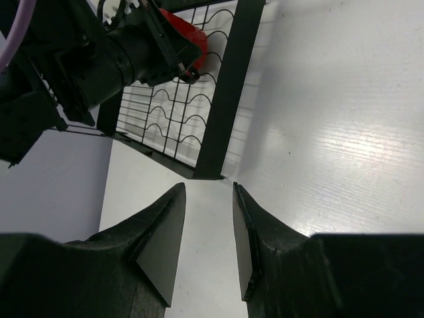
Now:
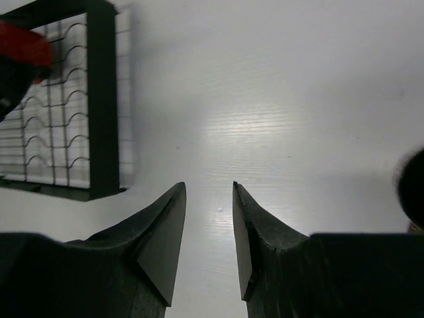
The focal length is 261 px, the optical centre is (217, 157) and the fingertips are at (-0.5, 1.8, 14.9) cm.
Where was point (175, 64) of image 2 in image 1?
[314, 65]
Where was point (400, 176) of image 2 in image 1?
out of view
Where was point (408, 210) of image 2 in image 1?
out of view
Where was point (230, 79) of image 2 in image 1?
[376, 94]
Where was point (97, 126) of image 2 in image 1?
[218, 111]
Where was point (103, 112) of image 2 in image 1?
[227, 99]
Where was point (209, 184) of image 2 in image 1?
[312, 201]
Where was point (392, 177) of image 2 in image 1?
out of view
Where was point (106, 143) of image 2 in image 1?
[221, 129]
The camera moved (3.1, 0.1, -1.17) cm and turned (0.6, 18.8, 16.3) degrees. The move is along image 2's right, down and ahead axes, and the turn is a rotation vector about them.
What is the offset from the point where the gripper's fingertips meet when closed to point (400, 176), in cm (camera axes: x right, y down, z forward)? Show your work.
In image 1: out of view, so can't triangulate
Depth by eye: about 18.0 cm
Right of the camera: about 12.8 cm
Down from the camera: about 1.4 cm
Offset = (right, down, depth) - fingertips = (12.8, 1.4, 18.0) - (-0.5, 1.8, 14.9) = (13.3, -0.4, 3.1) cm
Between the fingers? no
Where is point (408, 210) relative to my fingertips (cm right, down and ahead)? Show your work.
In image 1: out of view, so can't triangulate
Depth by eye: about 17.6 cm
Right of the camera: about 13.1 cm
Down from the camera: about 3.6 cm
Offset = (right, down, depth) - fingertips = (13.1, 3.6, 17.6) - (-0.5, 1.8, 14.9) = (13.6, 1.8, 2.7) cm
Between the fingers? no
